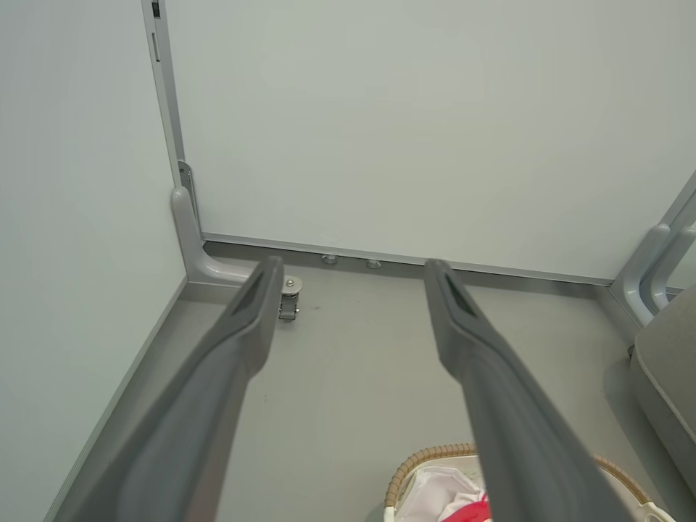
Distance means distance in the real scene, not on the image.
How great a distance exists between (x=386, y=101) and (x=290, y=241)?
12.40 inches

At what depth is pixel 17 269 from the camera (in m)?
0.27

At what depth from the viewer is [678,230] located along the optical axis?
2.259 ft

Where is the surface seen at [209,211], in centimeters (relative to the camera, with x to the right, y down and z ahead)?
(-25.6, -9.3, 65.6)

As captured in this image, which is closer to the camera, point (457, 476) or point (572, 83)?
point (457, 476)

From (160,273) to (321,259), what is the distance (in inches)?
14.28

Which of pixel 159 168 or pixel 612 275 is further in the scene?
pixel 612 275

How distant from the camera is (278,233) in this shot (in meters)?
0.69

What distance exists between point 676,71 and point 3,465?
928mm

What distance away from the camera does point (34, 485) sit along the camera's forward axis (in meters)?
0.31

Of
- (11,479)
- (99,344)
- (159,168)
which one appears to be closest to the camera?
(11,479)

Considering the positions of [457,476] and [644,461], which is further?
[644,461]

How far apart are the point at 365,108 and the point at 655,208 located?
1.903 feet

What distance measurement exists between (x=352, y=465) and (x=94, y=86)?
0.52 m

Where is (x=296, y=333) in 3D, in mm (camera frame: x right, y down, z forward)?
(-90, 127, 629)

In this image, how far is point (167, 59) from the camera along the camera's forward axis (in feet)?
1.61

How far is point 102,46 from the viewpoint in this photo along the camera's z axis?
0.32m

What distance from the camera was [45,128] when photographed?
271 millimetres

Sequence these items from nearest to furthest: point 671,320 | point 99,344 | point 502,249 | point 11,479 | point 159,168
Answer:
1. point 11,479
2. point 99,344
3. point 159,168
4. point 671,320
5. point 502,249

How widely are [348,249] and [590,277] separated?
0.53 m

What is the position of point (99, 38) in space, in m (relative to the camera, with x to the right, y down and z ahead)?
(-0.231, -0.208, 0.311)

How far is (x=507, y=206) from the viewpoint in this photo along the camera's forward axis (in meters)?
0.66

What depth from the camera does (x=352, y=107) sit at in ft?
1.78
